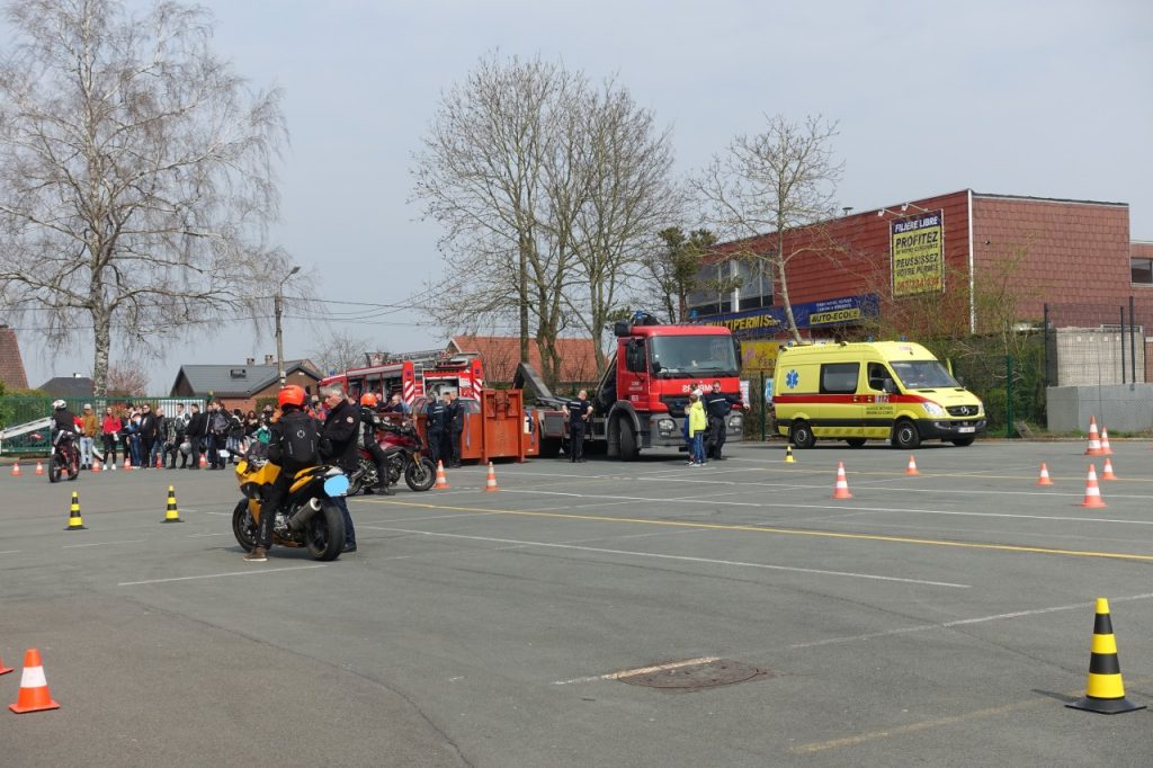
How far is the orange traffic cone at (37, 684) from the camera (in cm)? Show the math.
Edges: (33, 648), (33, 712)
True span ≈ 33.7 cm
Span in pixels = 712 - 648 = 64 px
Focal length ≈ 1300 px
Depth = focal length · true span / span in pixels = 1300 · 33.7 / 64 = 684.5 cm
